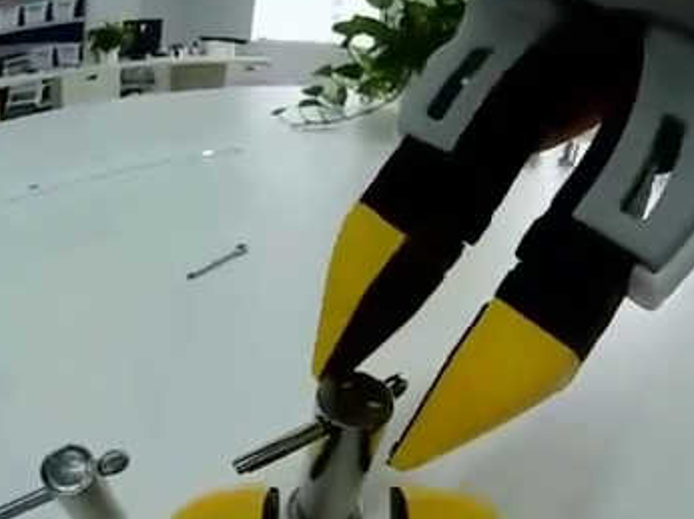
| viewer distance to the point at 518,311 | 80 millimeters |
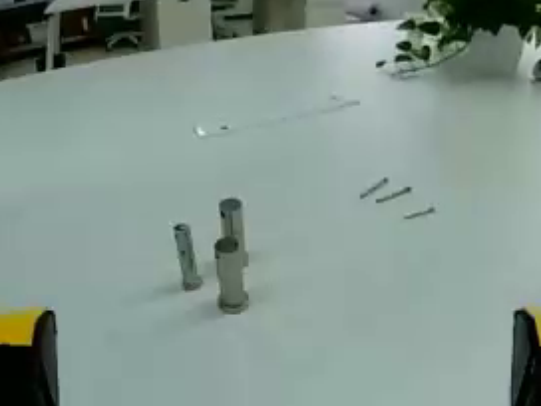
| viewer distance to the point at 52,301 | 338 millimeters |
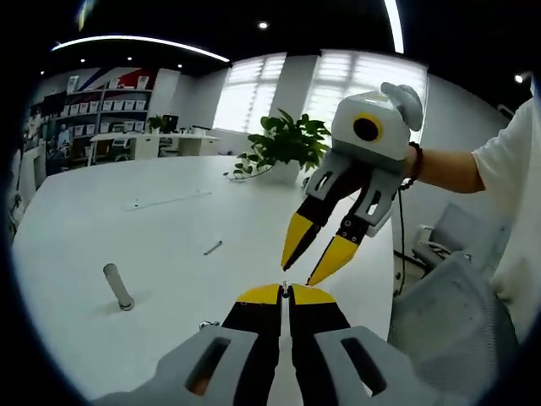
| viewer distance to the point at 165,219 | 345 millimeters |
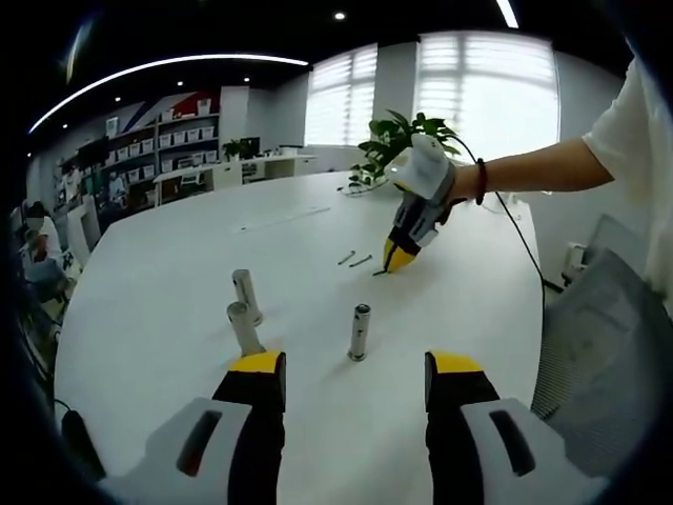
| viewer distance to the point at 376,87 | 2418 millimeters |
